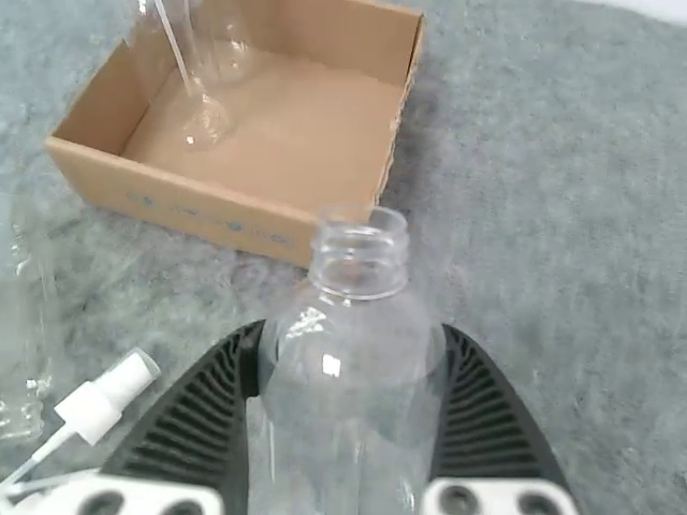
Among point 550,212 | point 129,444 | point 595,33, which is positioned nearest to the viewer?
point 129,444

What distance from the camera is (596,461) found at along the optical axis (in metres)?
0.23

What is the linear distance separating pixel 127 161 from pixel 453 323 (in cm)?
18.4

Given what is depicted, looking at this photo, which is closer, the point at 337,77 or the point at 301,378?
the point at 301,378

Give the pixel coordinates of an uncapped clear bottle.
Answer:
[354, 323]

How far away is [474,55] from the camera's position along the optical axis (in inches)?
14.32

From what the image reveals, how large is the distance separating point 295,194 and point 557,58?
0.23 m

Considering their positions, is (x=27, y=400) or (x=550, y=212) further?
(x=550, y=212)

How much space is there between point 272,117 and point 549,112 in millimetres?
193

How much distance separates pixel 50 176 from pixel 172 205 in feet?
0.33

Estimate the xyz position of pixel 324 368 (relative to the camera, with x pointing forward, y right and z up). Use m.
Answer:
(0.118, -0.007, -0.027)

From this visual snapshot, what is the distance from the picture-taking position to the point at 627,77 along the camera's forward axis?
364 millimetres

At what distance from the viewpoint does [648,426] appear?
24.5 centimetres

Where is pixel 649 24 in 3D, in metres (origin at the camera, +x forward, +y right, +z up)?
(0.394, 0.241, 0.191)

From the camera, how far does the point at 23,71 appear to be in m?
0.33

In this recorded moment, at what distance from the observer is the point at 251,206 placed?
0.23 m

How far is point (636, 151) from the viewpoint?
13.03 inches

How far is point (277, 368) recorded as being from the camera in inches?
4.67
